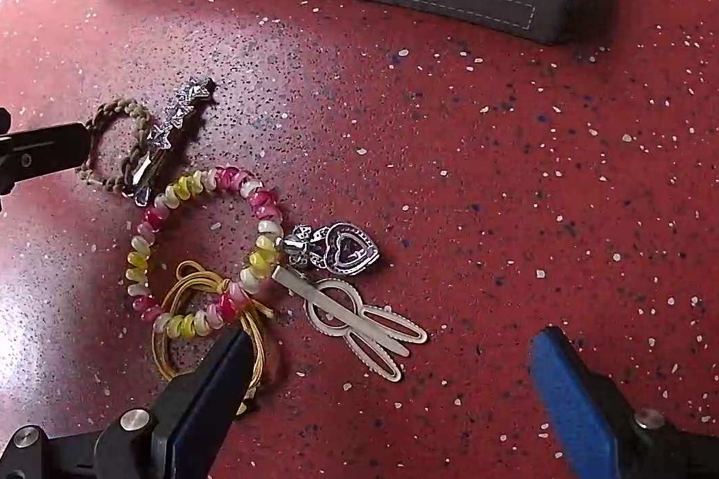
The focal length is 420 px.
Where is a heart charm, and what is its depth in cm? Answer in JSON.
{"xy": [344, 252], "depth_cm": 14.5}
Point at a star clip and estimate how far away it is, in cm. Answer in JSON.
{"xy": [173, 129], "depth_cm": 15.9}
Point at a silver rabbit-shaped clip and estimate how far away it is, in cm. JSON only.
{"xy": [364, 321], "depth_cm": 14.2}
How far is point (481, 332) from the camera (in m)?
0.139
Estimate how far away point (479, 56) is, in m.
0.163
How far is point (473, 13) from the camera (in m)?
0.158
